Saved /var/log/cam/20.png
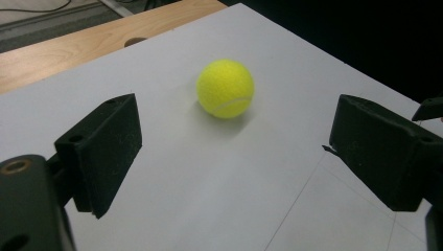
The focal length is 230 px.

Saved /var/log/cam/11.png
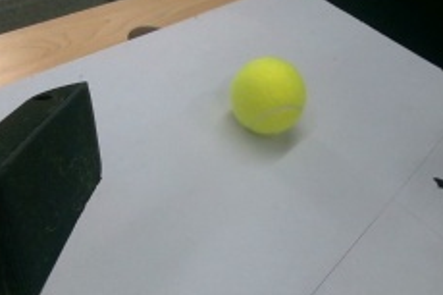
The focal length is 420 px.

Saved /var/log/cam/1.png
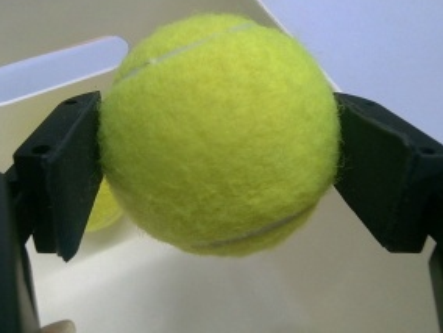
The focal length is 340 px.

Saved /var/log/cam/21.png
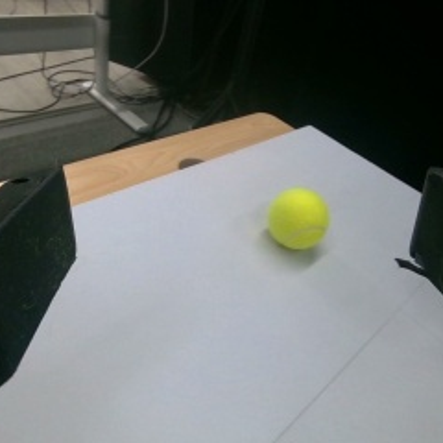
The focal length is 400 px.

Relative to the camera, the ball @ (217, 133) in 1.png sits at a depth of 0.083 m.
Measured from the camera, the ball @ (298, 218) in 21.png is 0.410 m away.
